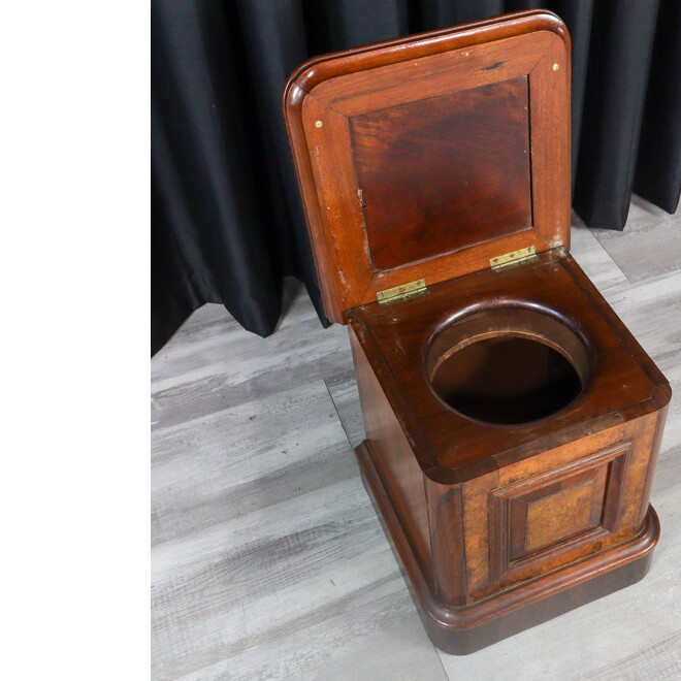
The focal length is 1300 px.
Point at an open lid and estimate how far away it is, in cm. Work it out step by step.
Pixel: (433, 154)
Edge pixels: (311, 236), (569, 59)
Size in the image = sqrt((569 - 311)**2 + (236 - 59)**2) = 313 px
Actual size ~ 50.1 cm
Depth = focal length * actual size / size in the image = 1300 * 50.1 / 313 = 208.1 cm
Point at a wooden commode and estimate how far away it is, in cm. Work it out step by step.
Pixel: (479, 322)
Edge pixels: (410, 37), (547, 618)
Size in the image = sqrt((547 - 410)**2 + (618 - 37)**2) = 597 px
Actual size ~ 97.7 cm
Depth = focal length * actual size / size in the image = 1300 * 97.7 / 597 = 212.7 cm
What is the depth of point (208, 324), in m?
2.873
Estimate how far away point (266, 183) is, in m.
2.746
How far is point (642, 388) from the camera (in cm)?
205.3
